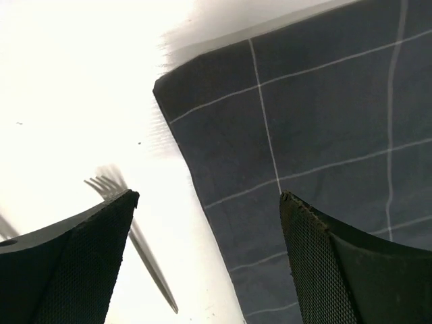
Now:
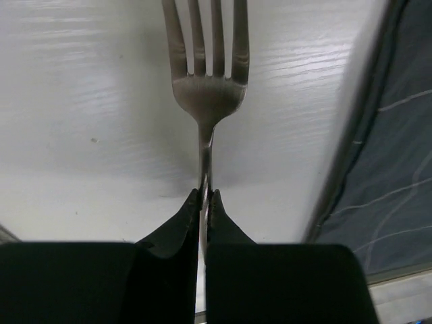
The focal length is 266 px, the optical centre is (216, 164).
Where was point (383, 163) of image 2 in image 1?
[246, 235]
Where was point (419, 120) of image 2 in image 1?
[250, 209]
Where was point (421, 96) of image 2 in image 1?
[237, 197]
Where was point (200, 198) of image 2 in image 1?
on the gripper
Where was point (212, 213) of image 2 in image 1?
on the gripper
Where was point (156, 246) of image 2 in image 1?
on the gripper
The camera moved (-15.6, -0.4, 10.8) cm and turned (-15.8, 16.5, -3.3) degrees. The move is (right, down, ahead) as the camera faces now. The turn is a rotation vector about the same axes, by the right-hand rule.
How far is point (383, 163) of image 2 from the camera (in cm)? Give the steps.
Match in image 1: (246, 235)
Lens distortion: small
With the camera's turn undone = (246, 235) rotated by (15.8, -16.5, 3.3) degrees = (167, 159)
Shift in x = 167 - 383 = -216 px
Pixels from centre = 167 - 216 = -49 px
Depth = (focal length · move right - pixels from centre · move ahead) / shift = (266 · (-15.6) - (-49) · 10.8) / (-216) = (-4149.6 - (-529.2)) / (-216) = -3620.4 / (-216) = 16.8 cm
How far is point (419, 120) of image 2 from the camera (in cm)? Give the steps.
Match in image 1: (250, 209)
Lens distortion: small
With the camera's turn undone = (250, 209) rotated by (15.8, -16.5, 3.3) degrees = (172, 134)
Shift in x = 172 - 419 = -247 px
Pixels from centre = 172 - 216 = -44 px
Depth = (focal length · move right - pixels from centre · move ahead) / shift = (266 · (-15.6) - (-44) · 10.8) / (-247) = (-4149.6 - (-475.2)) / (-247) = -3674.4 / (-247) = 14.9 cm
